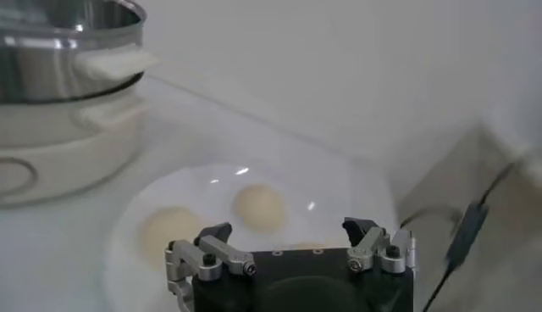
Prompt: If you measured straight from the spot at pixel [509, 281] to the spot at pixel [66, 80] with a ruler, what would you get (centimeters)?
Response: ~68.8cm

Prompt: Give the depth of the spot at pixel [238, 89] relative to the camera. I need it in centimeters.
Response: ~68.5cm

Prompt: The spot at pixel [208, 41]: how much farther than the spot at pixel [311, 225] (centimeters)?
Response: ~17.1cm

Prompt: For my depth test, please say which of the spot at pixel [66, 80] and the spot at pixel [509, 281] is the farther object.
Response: the spot at pixel [509, 281]

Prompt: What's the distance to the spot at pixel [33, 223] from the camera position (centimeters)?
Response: ~33.4cm

